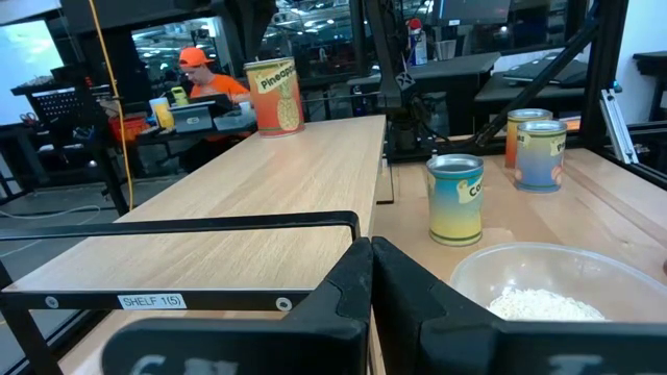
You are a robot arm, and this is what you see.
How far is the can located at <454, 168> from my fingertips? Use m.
0.323

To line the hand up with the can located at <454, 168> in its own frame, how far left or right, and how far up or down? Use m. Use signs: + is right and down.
[0.130, 0.056]

